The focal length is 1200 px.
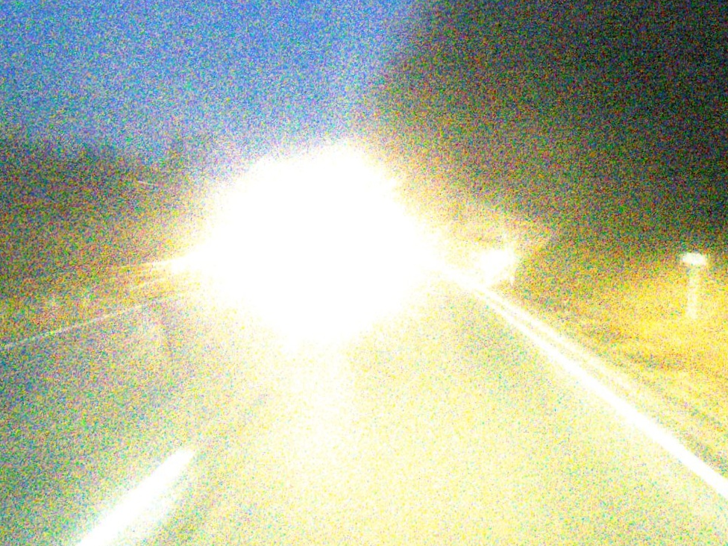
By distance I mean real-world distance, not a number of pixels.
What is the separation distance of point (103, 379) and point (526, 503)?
6335mm

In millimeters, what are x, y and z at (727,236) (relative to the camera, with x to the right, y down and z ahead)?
(6114, -582, 19923)

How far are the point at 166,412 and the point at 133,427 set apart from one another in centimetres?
58

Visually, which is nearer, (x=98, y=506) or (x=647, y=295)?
(x=98, y=506)

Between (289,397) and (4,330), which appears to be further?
(4,330)

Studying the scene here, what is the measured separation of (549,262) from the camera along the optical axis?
36.3m

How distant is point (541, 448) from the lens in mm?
8563

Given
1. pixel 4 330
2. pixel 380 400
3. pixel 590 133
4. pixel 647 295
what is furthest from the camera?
pixel 590 133

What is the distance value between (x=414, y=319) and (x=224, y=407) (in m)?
10.0

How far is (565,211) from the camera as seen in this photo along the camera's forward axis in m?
49.2

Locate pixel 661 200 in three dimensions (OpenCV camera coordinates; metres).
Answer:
(8.75, -2.03, 34.91)

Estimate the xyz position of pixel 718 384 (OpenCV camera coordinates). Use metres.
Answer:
(3.28, 0.98, 11.00)

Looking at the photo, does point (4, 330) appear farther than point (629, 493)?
Yes

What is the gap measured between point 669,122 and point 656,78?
3.92 m

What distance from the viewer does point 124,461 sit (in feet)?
25.5

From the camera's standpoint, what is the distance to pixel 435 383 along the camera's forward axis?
1205cm

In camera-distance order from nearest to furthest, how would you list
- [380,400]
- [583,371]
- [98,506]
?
1. [98,506]
2. [380,400]
3. [583,371]

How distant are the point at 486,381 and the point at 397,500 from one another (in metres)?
5.70

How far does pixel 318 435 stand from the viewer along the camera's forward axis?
29.2ft

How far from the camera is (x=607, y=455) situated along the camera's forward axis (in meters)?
8.36

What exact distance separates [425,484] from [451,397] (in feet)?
12.9

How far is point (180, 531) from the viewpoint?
6.48 metres

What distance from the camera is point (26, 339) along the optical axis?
16626mm
